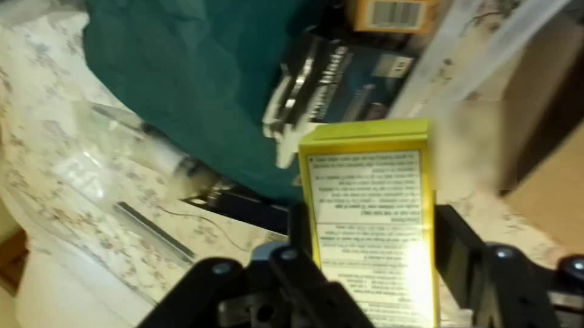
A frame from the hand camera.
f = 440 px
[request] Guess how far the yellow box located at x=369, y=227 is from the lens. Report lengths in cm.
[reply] 16.4 cm
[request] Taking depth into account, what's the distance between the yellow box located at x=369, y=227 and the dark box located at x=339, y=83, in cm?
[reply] 17.3 cm
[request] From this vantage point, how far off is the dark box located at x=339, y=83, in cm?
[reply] 31.7 cm
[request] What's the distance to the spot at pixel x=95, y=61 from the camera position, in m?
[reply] 0.407 m
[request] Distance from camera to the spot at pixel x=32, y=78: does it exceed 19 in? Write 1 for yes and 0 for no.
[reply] 1
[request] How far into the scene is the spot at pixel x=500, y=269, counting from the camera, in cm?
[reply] 11.4 cm
